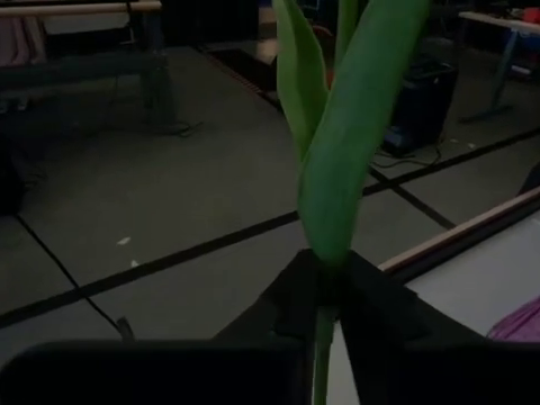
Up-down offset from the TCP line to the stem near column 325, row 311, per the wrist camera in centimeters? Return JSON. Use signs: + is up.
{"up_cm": -0.3}
